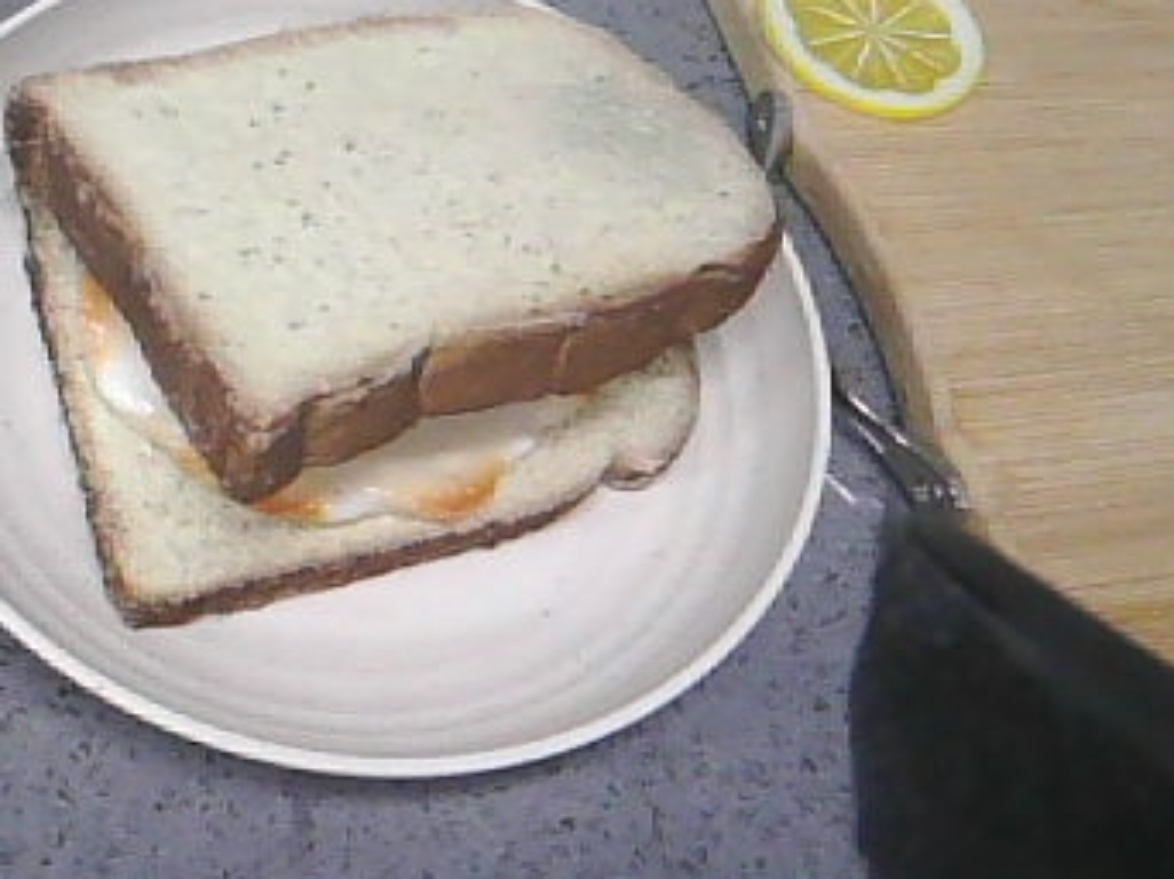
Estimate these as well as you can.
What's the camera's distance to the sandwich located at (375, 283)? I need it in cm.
The camera is 30.4cm from the sandwich located at (375, 283).
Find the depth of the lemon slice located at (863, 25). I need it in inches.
16.9in from the camera.
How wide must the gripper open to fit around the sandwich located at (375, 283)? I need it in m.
Roughly 0.147m.
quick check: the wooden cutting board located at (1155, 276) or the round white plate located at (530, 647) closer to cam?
Closer: the round white plate
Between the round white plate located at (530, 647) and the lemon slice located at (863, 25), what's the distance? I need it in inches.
~7.7in
